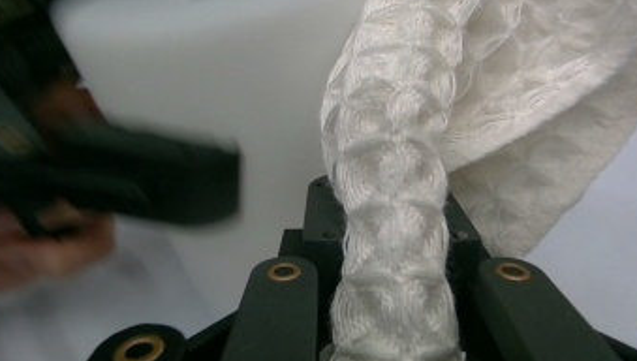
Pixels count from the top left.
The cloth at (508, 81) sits 10.2 centimetres from the camera.
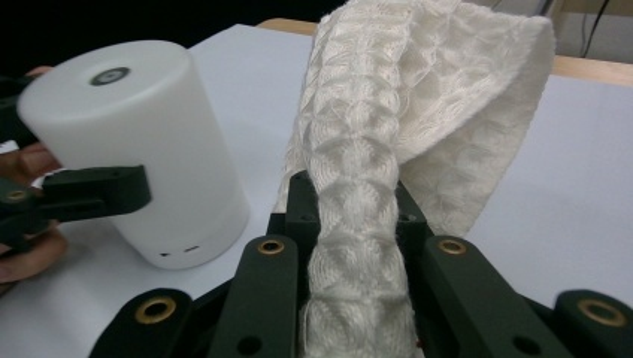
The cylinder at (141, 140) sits 14.7 centimetres from the camera.
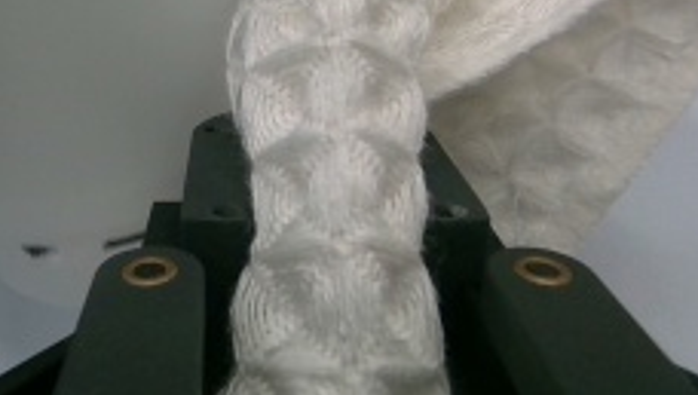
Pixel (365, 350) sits 6.6 centimetres from the camera.
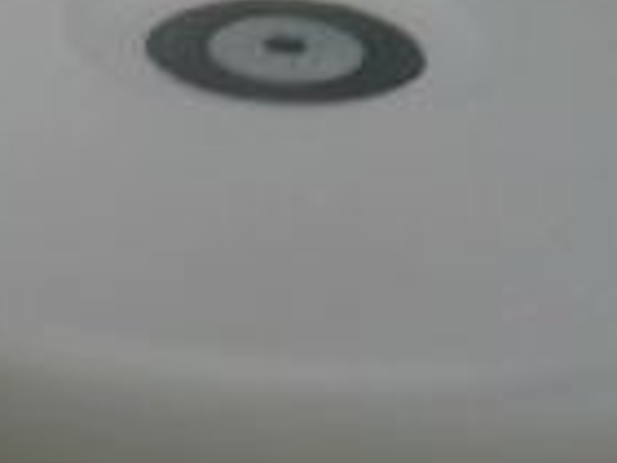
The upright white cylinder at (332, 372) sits 4.5 centimetres from the camera.
